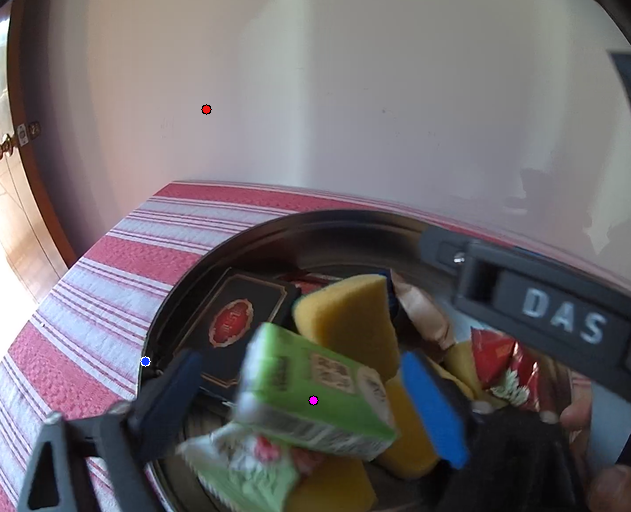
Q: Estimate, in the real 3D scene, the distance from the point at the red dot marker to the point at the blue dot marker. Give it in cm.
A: about 40 cm
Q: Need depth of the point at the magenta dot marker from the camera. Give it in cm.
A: about 10 cm
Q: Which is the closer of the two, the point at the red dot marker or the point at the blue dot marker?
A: the point at the blue dot marker
